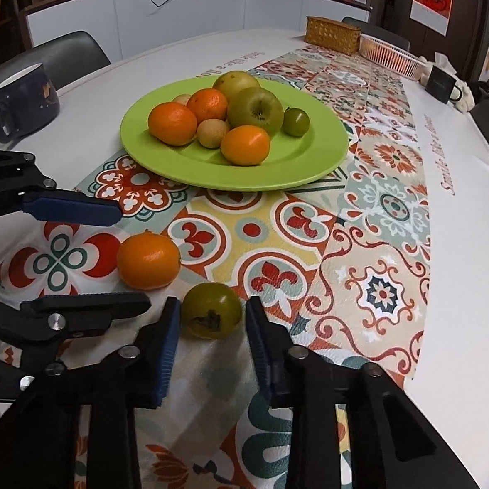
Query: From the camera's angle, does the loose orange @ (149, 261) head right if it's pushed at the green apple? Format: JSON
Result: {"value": "yes"}
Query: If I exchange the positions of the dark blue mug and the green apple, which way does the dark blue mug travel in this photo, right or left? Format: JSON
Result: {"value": "right"}
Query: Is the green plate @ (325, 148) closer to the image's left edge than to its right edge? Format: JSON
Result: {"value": "no"}
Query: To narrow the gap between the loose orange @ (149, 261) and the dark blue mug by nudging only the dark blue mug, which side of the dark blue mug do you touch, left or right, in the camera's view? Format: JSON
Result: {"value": "left"}
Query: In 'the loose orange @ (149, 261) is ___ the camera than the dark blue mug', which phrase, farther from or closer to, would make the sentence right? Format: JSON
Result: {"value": "closer to"}
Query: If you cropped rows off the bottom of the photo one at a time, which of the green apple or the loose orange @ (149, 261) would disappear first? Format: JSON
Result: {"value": "the loose orange"}
